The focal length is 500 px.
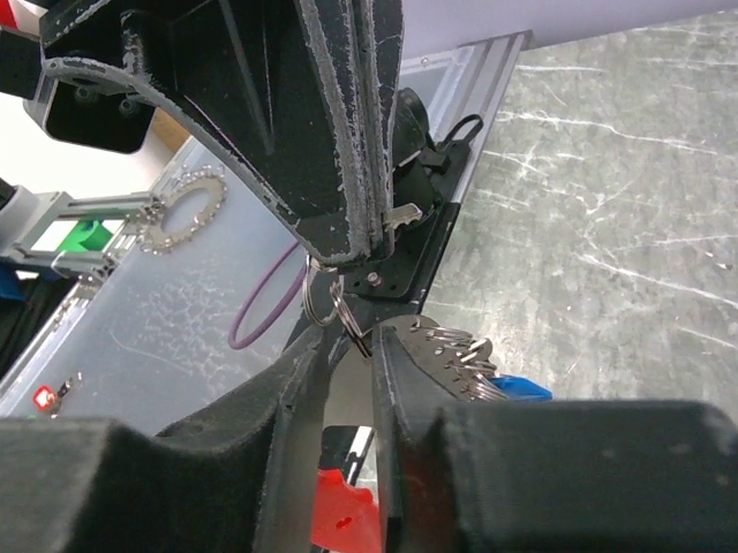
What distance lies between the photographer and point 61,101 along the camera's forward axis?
190 millimetres

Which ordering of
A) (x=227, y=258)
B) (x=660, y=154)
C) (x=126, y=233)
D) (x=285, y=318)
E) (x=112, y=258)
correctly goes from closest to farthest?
(x=660, y=154), (x=285, y=318), (x=227, y=258), (x=112, y=258), (x=126, y=233)

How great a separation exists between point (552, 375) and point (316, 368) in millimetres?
269

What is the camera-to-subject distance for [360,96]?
0.115 metres

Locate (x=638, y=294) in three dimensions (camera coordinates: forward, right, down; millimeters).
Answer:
(349, 189, 13)

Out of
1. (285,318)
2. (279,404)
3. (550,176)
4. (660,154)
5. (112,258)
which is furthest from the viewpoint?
(112,258)

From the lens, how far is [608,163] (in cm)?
43.2

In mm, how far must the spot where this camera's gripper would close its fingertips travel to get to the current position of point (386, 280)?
305

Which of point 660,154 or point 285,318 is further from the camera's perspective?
point 285,318

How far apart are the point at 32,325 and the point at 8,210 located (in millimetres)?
210

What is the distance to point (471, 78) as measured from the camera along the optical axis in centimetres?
60.1

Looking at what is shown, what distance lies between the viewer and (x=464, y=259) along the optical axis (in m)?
0.441

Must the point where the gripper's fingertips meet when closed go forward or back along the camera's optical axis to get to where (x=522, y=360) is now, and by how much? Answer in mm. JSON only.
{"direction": "forward", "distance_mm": 210}

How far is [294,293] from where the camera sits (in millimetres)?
498

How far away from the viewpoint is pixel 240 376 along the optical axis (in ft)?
1.552

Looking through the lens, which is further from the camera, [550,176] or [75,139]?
[550,176]

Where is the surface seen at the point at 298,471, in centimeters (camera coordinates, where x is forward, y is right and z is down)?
(8.3, -1.2, 3.3)

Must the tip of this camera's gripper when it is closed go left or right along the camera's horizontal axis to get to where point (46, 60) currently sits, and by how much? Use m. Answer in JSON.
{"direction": "left", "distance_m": 0.092}

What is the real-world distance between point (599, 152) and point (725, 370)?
22.4 centimetres

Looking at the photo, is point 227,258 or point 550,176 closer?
point 550,176

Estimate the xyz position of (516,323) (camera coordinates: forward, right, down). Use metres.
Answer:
(0.379, 0.111, 0.035)

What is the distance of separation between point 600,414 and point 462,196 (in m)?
0.470

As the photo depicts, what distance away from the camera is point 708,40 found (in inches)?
18.35

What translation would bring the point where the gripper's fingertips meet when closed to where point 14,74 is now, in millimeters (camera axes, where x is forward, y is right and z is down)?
(34, -126, -93)

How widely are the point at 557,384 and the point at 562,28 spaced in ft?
1.470

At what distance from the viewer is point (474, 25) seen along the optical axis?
62.8 centimetres

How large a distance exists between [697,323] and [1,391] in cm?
79.4
